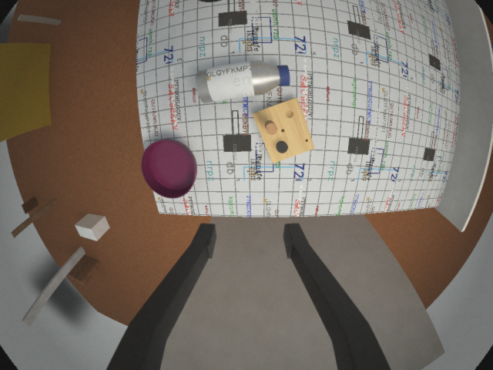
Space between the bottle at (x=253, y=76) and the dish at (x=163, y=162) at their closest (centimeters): 7.5
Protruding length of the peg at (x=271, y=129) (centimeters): 5.2
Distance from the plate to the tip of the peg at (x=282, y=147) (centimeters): 0.7
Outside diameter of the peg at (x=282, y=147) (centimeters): 1.7
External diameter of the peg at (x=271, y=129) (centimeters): 1.4
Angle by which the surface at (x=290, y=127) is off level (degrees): 0
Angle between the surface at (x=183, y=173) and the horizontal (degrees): 0
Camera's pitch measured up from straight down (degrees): 25
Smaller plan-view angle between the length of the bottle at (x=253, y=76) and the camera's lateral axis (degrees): 7
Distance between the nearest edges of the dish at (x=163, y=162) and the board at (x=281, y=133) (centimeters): 11.1
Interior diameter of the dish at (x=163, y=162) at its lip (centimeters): 10.0
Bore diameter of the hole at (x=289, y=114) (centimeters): 1.1
